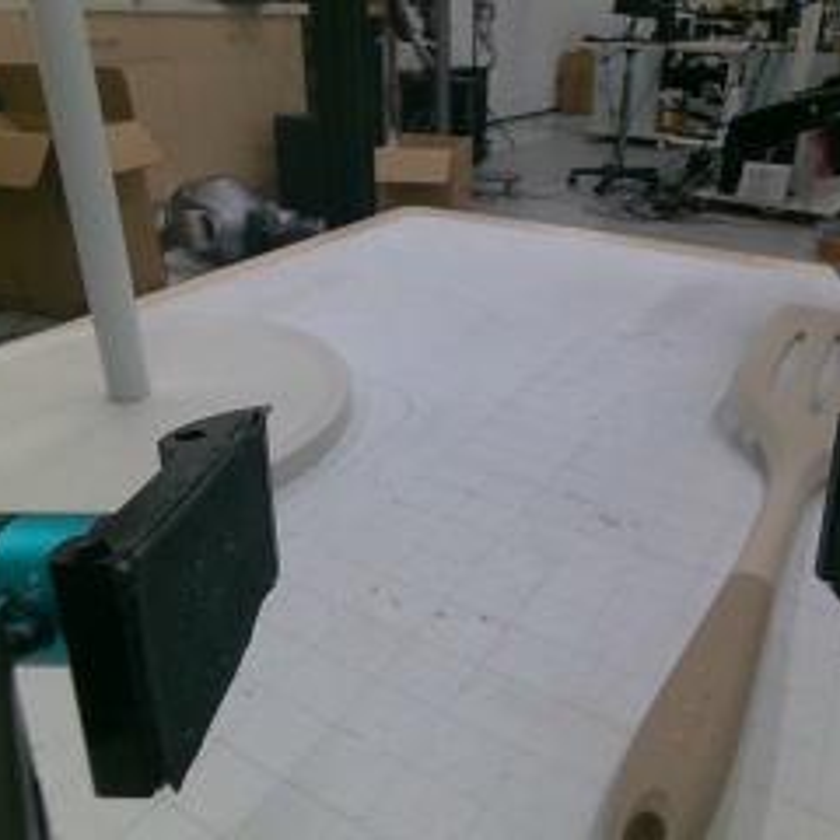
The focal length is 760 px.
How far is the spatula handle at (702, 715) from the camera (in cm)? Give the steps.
True size ≈ 2.1 cm
Edge pixels: (660, 697), (740, 733)
Size in the image = √((740 − 660)² + (733 − 697)²) = 88 px
Depth = focal length × true size / size in the image = 760 × 2.1 / 88 = 18.1 cm
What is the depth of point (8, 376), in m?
0.376
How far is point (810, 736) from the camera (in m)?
0.208
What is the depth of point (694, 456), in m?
0.339
